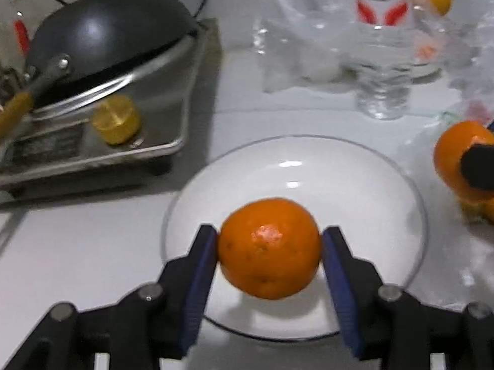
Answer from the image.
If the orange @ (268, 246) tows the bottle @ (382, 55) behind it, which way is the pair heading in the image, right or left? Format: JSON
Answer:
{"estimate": "left"}
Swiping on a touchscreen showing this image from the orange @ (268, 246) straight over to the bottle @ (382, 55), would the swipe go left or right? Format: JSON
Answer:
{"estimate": "right"}
